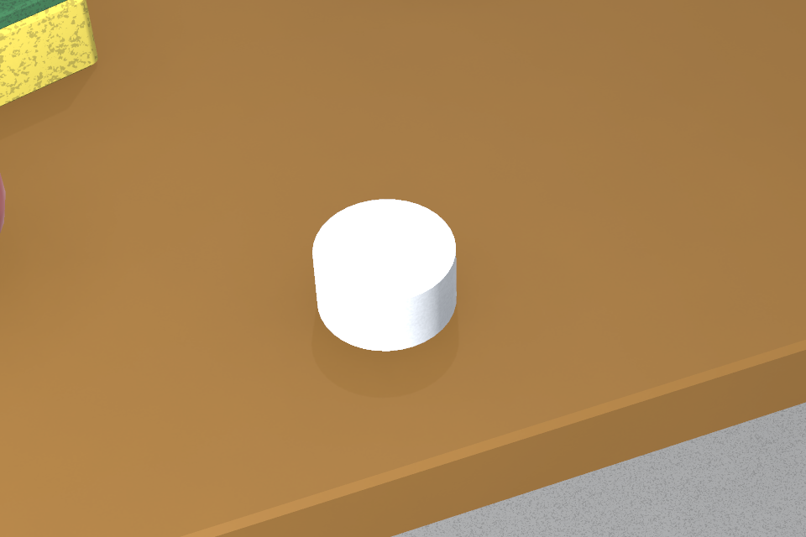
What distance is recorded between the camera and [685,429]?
505 mm

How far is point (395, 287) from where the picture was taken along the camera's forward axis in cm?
48.9

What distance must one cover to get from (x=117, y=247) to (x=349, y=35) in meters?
0.123

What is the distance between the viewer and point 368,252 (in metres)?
0.498

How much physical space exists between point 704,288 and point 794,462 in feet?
2.792

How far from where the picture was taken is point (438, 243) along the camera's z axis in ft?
1.640

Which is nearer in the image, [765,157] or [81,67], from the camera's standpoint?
[765,157]

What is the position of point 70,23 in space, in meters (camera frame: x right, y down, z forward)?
(-0.111, -0.082, 0.574)

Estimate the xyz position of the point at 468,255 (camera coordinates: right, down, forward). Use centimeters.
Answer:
(2.0, -0.4, 52.6)

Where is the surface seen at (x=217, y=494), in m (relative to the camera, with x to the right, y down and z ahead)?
(-0.050, 0.061, 0.467)

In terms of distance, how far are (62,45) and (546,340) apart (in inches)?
7.82

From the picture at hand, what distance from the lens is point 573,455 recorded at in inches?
19.44

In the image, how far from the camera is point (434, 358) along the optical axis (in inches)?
19.60

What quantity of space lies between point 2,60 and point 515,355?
0.201m

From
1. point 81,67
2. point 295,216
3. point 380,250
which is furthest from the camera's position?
point 81,67

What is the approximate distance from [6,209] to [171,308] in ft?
0.235

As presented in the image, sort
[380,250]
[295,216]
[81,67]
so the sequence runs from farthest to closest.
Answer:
[81,67]
[295,216]
[380,250]

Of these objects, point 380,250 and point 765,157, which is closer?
point 380,250

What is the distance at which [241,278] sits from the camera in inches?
20.55

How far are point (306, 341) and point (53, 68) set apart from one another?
0.148 m

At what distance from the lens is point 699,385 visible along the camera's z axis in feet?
1.614

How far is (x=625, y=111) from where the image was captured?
56.9cm

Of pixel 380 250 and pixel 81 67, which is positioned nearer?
pixel 380 250
